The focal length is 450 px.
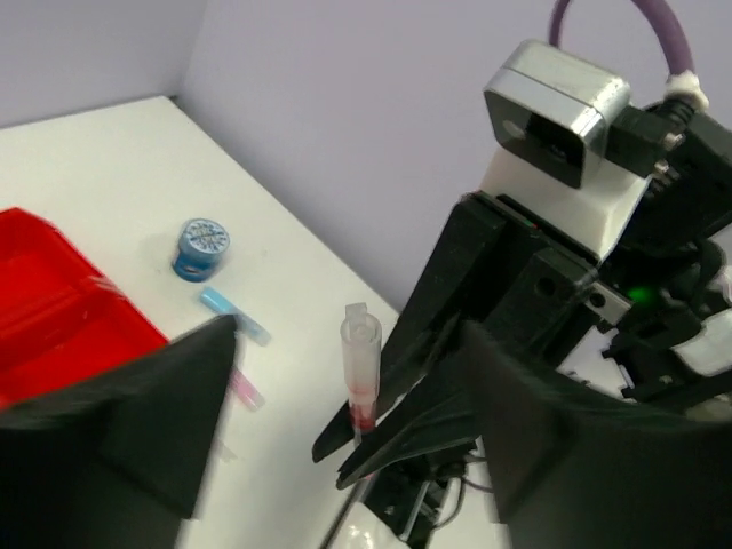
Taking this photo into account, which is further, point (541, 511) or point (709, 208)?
point (709, 208)

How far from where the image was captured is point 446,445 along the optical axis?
0.205 metres

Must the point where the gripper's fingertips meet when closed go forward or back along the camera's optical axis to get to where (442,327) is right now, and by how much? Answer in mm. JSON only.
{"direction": "forward", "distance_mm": 48}

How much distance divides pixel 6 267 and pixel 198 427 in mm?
560

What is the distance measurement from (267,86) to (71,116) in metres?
0.315

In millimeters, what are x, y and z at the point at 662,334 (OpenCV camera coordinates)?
(176, 33, 264)

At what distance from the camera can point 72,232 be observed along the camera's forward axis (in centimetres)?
59.3

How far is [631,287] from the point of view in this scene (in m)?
0.263

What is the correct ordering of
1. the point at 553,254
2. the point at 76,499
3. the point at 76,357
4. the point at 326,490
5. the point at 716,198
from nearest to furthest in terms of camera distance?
the point at 76,499
the point at 553,254
the point at 716,198
the point at 76,357
the point at 326,490

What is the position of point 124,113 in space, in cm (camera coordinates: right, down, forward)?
(-41.6, -28.4, 76.6)

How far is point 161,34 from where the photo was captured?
0.740 m

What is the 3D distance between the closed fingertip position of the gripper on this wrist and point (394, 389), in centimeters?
6.3

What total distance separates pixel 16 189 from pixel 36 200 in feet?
0.086

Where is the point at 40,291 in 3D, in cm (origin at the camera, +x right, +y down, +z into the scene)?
(-38.6, 1.5, 52.8)

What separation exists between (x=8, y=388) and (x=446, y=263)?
49.7cm

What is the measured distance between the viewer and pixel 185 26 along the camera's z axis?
0.770 m

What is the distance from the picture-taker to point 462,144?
0.703 metres

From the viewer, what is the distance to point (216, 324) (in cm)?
13.3

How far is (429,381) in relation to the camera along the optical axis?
0.180 metres

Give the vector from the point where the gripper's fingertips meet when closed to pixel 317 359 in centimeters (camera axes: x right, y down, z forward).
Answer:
(-6.9, 10.8, 54.4)

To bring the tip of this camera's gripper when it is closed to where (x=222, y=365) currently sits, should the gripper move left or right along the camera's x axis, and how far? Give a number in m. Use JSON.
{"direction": "left", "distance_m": 0.036}

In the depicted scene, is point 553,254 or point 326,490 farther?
point 326,490

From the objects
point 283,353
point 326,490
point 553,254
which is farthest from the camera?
point 283,353

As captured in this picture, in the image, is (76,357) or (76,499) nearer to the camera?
(76,499)

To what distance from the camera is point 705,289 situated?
25.5 cm

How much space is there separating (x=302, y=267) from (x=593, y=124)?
0.676 m

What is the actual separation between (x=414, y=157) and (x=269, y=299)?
332 millimetres
